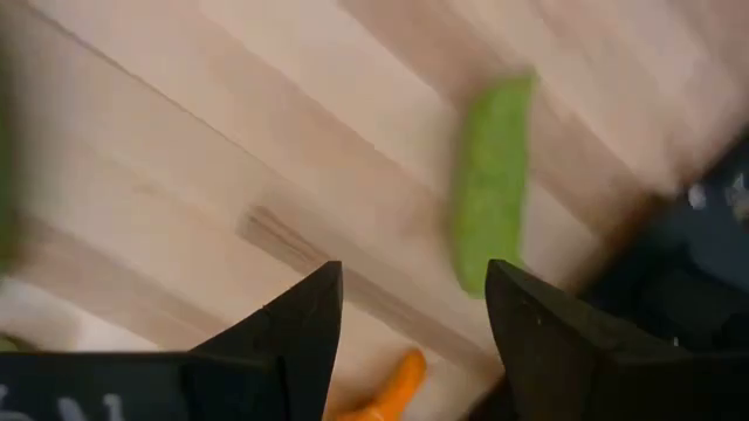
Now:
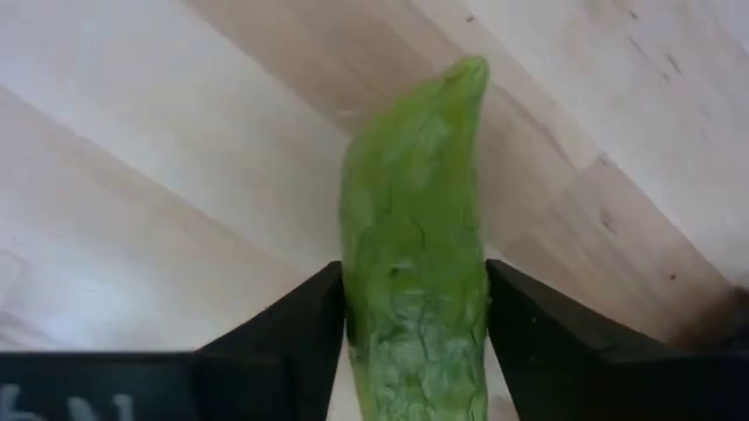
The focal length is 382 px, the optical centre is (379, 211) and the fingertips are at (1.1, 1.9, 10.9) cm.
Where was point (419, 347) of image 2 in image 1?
[493, 193]
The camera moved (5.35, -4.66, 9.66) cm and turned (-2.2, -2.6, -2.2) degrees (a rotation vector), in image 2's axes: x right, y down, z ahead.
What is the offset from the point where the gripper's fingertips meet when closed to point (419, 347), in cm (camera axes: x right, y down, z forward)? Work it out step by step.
Match in image 1: (493, 193)
Lens distortion: small
Corrected for the turn = (493, 193) rotated by (2.2, 2.6, 2.2) degrees = (513, 183)
Shift in y = 183 - 347 = -164 px
Pixels from centre = 183 - 211 = -28 px
Depth = (focal length · move down - pixels from centre · move ahead) / shift = (382 · (-4.66) - (-28) · 9.66) / (-164) = (-1780.12 - (-270.48)) / (-164) = -1509.64 / (-164) = 9.2 cm
Right of the camera = (x - centre x) · depth / focal length = (419 - 379) · 9.2 / 382 = 1.0 cm
Down from the camera = (y - centre y) · depth / focal length = (347 - 211) · 9.2 / 382 = 3.3 cm
Offset = (right, down, depth) - fingertips = (1.0, 3.3, 9.2) - (1.1, 1.9, 10.9) = (-0.1, 1.4, -1.7) cm
Between the fingers? yes
